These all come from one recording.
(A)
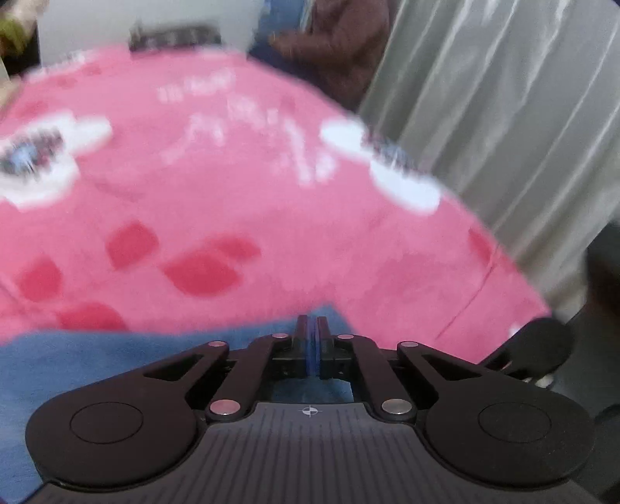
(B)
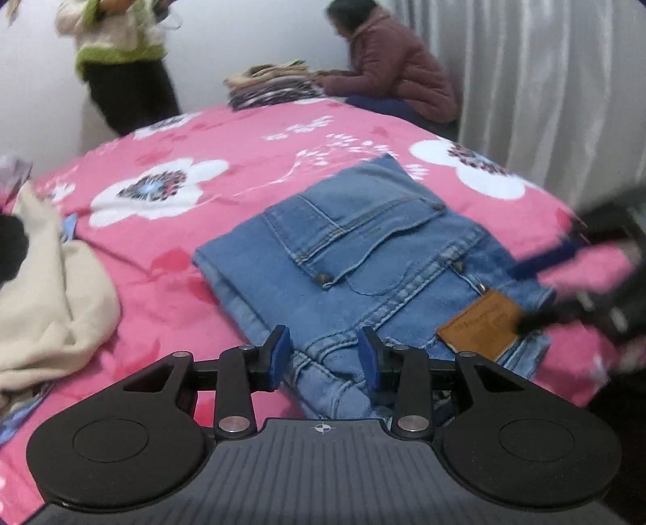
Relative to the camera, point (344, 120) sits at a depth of 62.7 centimeters.
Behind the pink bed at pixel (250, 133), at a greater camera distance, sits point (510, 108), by 41.3 centimeters.
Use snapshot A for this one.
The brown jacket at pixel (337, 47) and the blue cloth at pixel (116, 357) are 122.2 centimeters apart.
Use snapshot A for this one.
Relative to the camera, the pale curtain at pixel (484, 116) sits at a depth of 89.0 centimeters.
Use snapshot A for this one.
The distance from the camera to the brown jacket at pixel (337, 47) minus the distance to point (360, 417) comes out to 87.5 centimeters.
